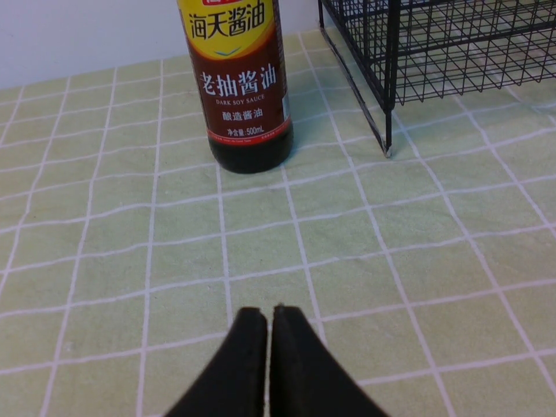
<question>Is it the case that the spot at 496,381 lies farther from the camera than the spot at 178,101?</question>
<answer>No.</answer>
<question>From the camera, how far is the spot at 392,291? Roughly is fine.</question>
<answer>285 mm.</answer>
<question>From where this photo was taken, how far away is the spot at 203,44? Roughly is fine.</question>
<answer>302 mm.</answer>
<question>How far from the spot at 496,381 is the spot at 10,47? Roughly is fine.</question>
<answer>499 mm.</answer>
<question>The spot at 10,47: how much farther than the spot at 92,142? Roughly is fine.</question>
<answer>69 mm.</answer>
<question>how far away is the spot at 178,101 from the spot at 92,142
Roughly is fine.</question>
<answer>85 mm.</answer>
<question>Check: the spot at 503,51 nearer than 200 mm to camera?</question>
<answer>No.</answer>
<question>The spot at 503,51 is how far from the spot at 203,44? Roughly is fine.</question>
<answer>287 mm.</answer>
